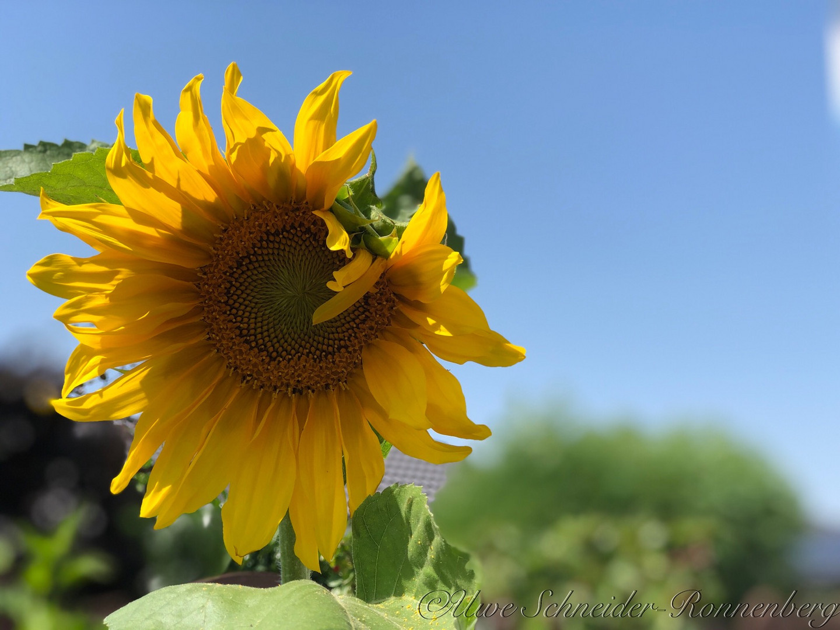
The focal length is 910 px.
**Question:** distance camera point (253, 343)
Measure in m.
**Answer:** ~0.417 meters

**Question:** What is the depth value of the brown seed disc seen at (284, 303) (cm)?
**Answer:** ~41.2 centimeters

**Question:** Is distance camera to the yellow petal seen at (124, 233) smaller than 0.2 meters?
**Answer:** no

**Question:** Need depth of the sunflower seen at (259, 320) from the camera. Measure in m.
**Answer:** ~0.414 meters

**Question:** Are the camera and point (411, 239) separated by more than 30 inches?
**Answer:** no

